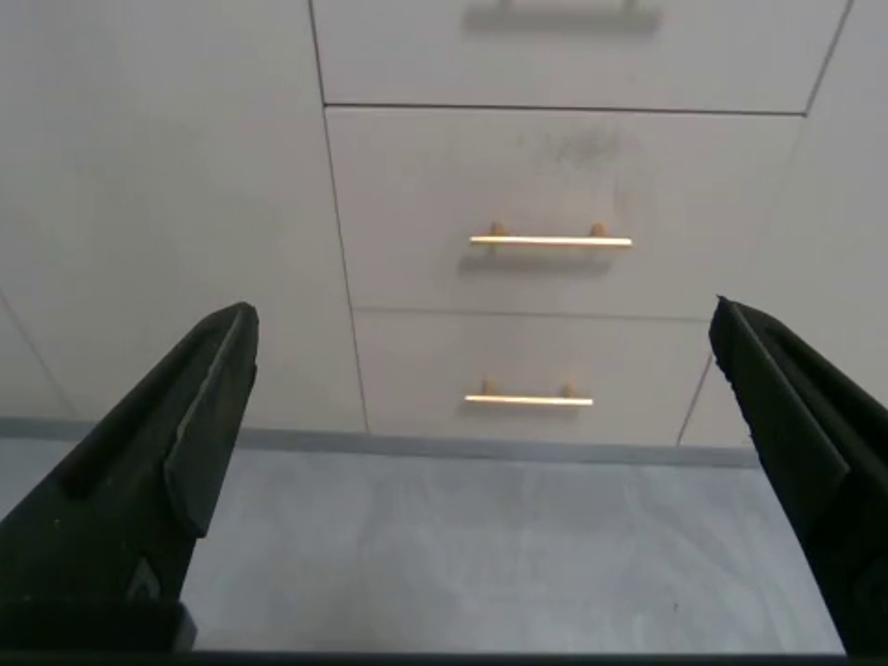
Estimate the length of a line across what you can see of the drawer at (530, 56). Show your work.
True size ≈ 42.8 cm
Edge pixels: (320, 56), (826, 56)
Size in the image = 826 − 320 = 506 px
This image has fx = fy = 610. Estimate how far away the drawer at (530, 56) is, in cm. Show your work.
Depth = focal length × true size / size in the image = 610 × 42.8 / 506 = 51.6 cm
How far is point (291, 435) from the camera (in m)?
0.897
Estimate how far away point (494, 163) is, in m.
0.583
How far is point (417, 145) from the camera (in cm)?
57.1
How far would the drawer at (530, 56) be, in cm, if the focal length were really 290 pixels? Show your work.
Depth = focal length × true size / size in the image = 290 × 42.8 / 506 = 24.5 cm
